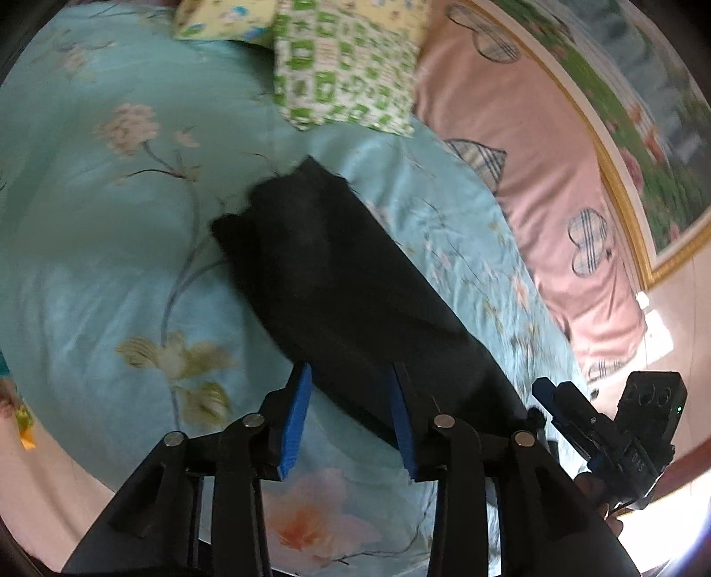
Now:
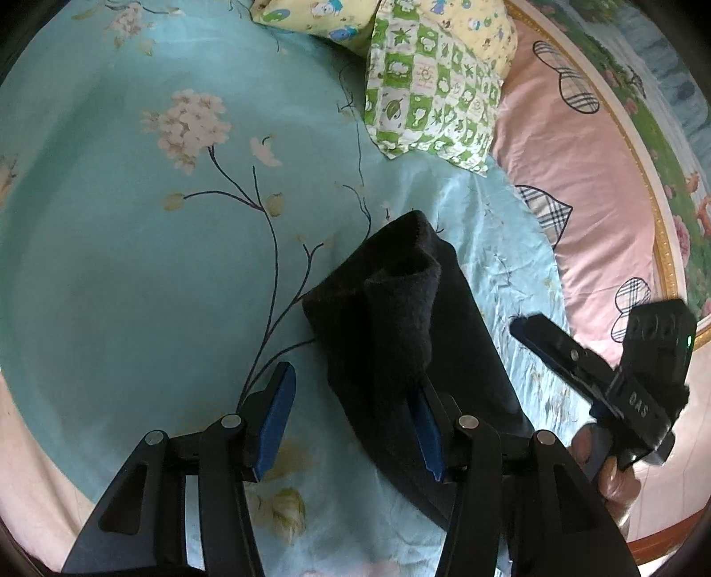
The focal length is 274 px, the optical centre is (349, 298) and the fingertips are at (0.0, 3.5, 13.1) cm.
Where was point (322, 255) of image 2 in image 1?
[233, 203]
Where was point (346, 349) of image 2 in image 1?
[247, 258]
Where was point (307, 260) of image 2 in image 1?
[220, 207]
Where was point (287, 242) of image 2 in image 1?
[204, 198]
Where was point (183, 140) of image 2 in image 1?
[124, 140]
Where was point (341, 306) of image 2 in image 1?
[235, 223]
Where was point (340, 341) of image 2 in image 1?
[241, 252]
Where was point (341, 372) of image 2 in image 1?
[248, 280]
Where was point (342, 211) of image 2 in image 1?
[253, 172]
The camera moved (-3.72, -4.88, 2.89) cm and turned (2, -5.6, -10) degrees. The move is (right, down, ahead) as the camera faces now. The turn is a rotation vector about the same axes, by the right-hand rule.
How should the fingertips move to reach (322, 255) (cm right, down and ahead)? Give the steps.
Match in image 1: (233, 203)
Lens distortion: too large to triangulate
Estimated depth ≈ 15.6 cm
Right of the camera = (x - centre x) · depth / focal length = (322 - 349) · 15.6 / 274 = -1.5 cm
Down from the camera = (y - centre y) · depth / focal length = (255 - 298) · 15.6 / 274 = -2.4 cm
From the fingertips = (right, down, depth) - fingertips = (-1.5, -2.4, 15.6) - (0.0, 3.5, 13.1) = (-1.5, -5.9, 2.5) cm
Between the fingers? no
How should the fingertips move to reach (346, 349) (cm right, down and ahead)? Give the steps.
Match in image 1: (247, 258)
Lens distortion: small
With the camera's turn undone = (247, 258) rotated by (-2, 5.6, 10) degrees = (284, 255)
Parallax in y = 255 - 349 = -94 px
Pixels from centre = 255 - 298 = -43 px
Depth = (focal length · move down - pixels from centre · move ahead) / parallax = (274 · (-4.88) - (-43) · 2.89) / (-94) = (-1337.12 - (-124.27)) / (-94) = -1212.85 / (-94) = 12.9 cm
Right of the camera = (x - centre x) · depth / focal length = (346 - 349) · 12.9 / 274 = -0.1 cm
Down from the camera = (y - centre y) · depth / focal length = (349 - 298) · 12.9 / 274 = 2.4 cm
From the fingertips = (right, down, depth) - fingertips = (-0.1, 2.4, 12.9) - (0.0, 3.5, 13.1) = (-0.1, -1.1, -0.2) cm
Between the fingers? yes
